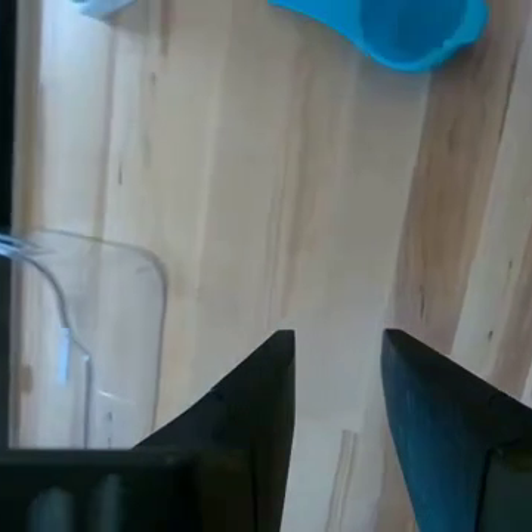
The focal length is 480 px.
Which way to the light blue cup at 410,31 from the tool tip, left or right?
right
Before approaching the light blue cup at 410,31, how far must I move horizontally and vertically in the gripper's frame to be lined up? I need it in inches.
right 2.0 in, up 3.5 in
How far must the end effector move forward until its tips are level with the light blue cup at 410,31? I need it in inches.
around 7.9 in
